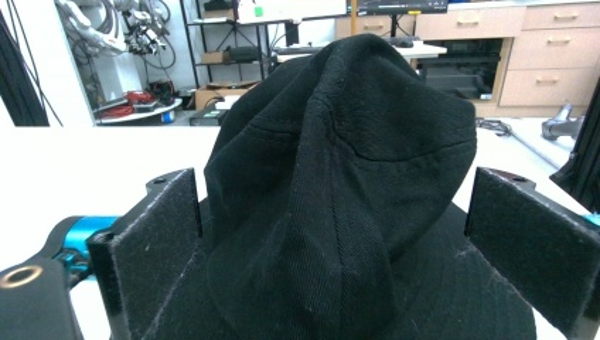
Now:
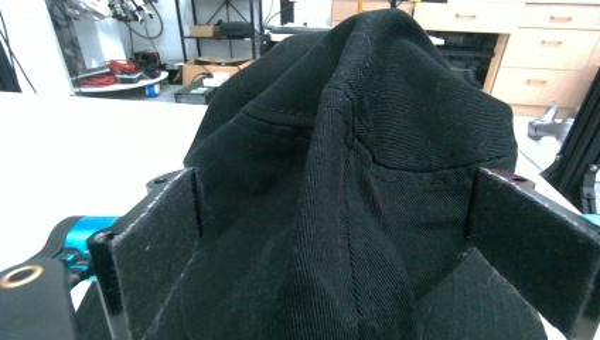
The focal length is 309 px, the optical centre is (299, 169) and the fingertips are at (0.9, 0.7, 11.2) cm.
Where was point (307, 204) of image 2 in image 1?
[298, 183]
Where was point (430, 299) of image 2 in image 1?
[419, 274]
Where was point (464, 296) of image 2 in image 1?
[456, 276]
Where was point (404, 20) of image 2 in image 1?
[375, 42]
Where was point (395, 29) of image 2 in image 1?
[368, 49]
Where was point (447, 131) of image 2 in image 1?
[416, 126]
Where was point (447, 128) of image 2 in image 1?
[416, 123]
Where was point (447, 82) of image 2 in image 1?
[414, 87]
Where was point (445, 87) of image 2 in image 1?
[412, 91]
